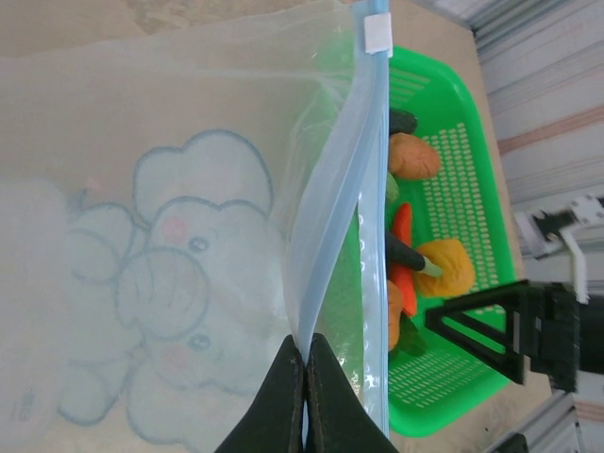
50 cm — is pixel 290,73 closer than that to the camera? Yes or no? Yes.
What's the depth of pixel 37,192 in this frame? Around 26.5 cm.
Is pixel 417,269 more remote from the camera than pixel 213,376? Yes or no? Yes.
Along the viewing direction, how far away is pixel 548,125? Around 69.5 cm.
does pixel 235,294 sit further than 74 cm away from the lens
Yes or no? No.
